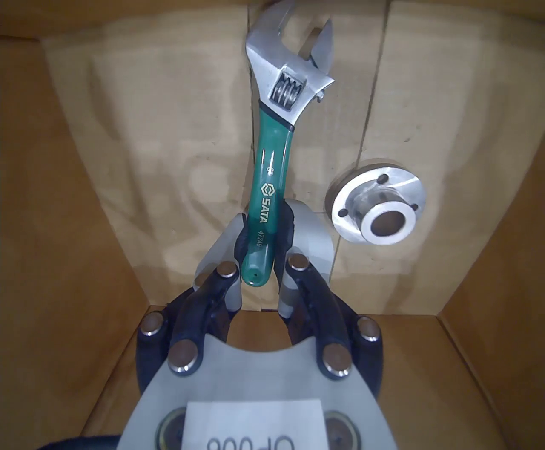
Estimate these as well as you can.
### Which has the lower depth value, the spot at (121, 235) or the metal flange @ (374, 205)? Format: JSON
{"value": "metal flange @ (374, 205)"}

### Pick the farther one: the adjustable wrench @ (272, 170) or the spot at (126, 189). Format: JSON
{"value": "spot at (126, 189)"}

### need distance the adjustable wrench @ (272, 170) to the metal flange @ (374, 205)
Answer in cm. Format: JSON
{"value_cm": 6.2}

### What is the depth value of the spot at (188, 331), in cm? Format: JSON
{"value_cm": 6.3}

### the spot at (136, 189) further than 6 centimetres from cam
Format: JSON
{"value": true}

